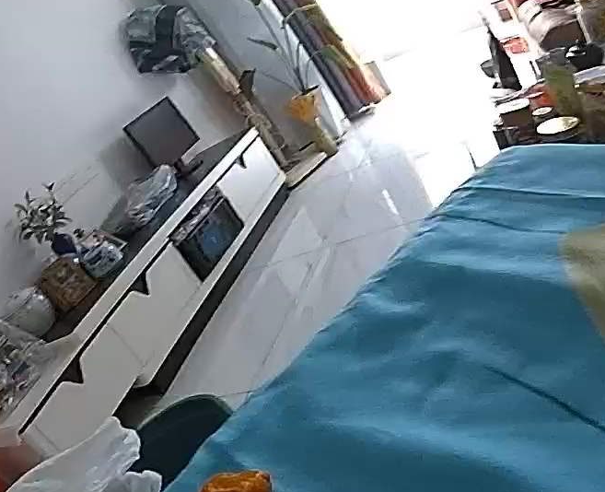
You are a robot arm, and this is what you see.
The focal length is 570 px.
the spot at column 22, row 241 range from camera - 195.4 centimeters
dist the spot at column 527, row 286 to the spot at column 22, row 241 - 205.0 centimeters
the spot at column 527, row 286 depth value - 24.9 centimeters
